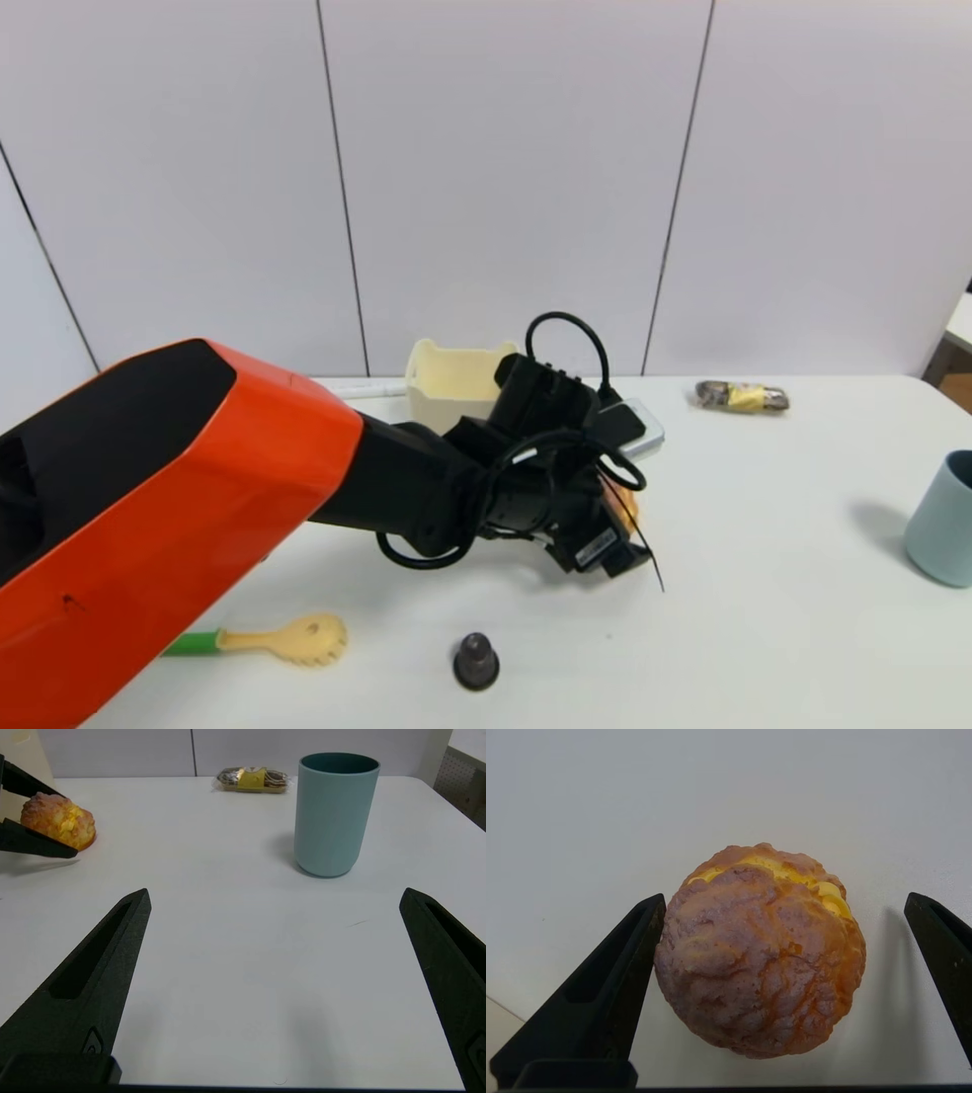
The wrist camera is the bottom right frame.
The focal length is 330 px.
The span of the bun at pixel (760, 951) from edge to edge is 6cm.
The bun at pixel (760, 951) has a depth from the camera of 8cm.
